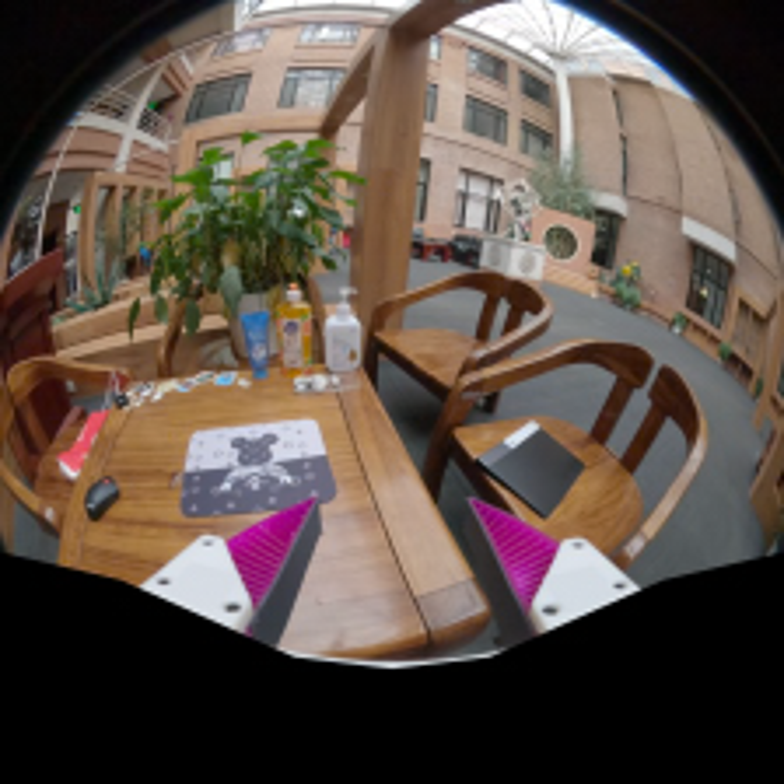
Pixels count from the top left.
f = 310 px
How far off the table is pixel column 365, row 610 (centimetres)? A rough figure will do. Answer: 0 cm
